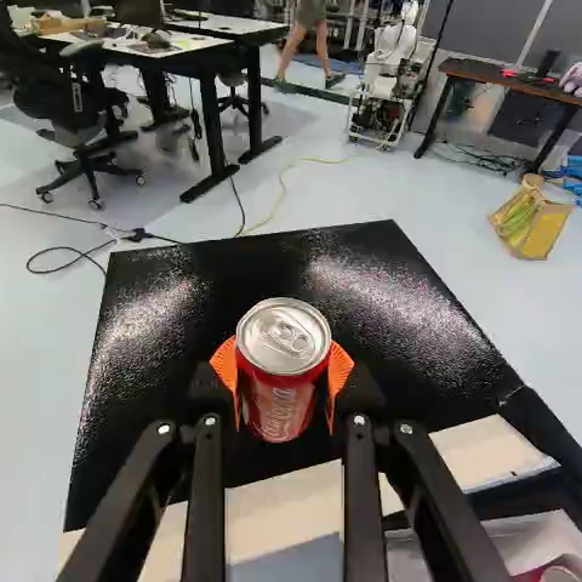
Determine whether the red drink can located at [284, 334] is narrower than 3.2 in.
1) No 2) Yes
2
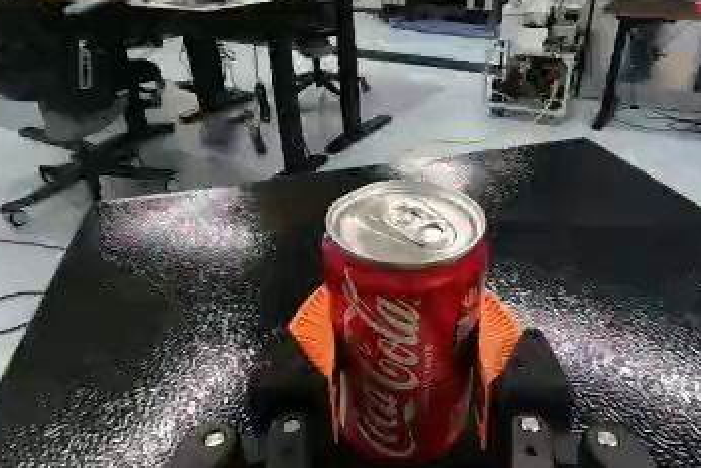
Determine whether the red soda can is narrower than 3.5 in.
1) No 2) Yes
2
